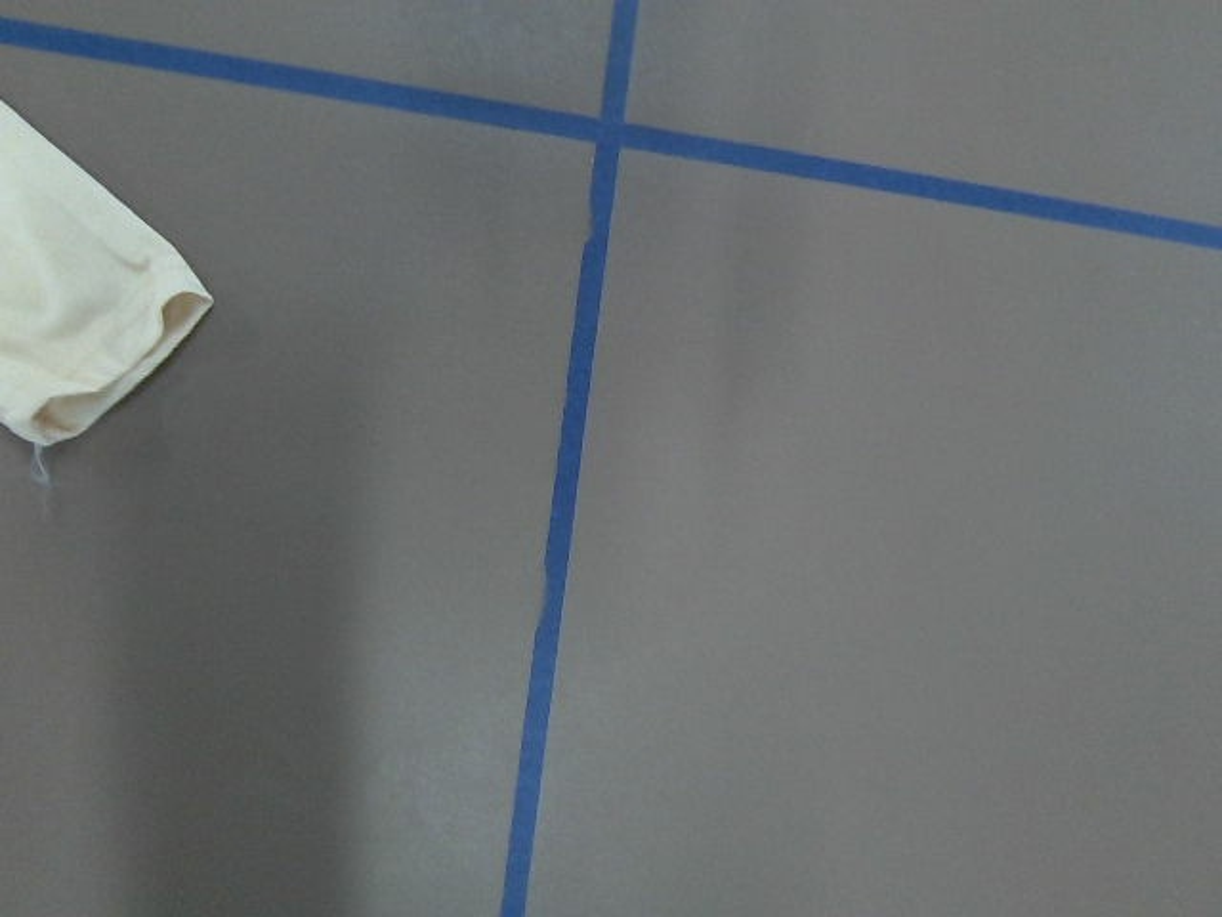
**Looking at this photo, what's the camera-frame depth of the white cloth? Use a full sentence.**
The depth of the white cloth is 13.2 inches.

